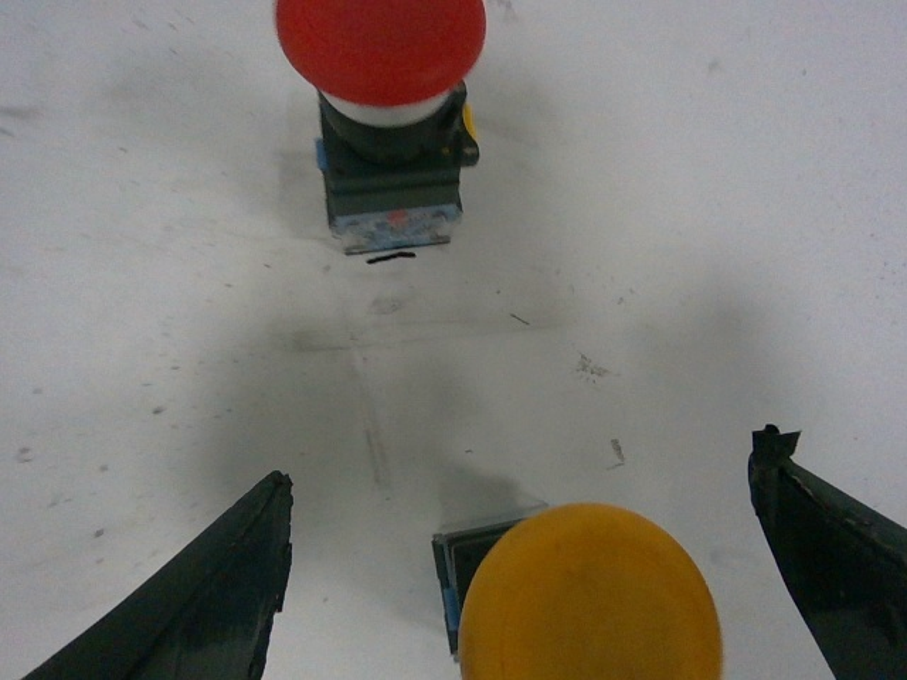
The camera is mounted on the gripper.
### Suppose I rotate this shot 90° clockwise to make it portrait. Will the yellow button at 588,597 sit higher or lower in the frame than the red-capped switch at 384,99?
lower

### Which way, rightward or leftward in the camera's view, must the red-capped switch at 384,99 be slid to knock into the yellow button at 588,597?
rightward

